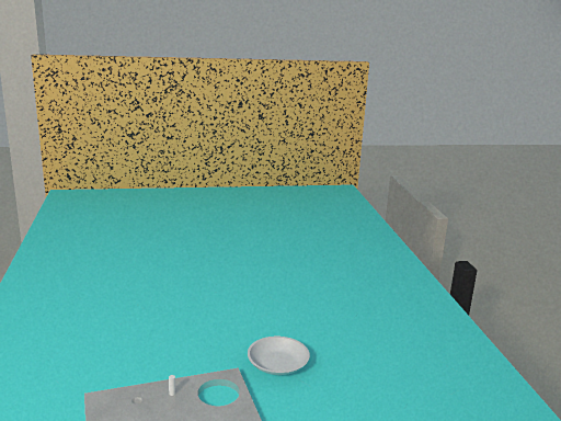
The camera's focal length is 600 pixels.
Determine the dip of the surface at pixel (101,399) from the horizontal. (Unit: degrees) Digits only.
0

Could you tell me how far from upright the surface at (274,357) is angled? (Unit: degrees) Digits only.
90

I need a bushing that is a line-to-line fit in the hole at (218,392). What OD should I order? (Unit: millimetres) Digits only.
49

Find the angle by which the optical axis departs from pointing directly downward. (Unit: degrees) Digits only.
69

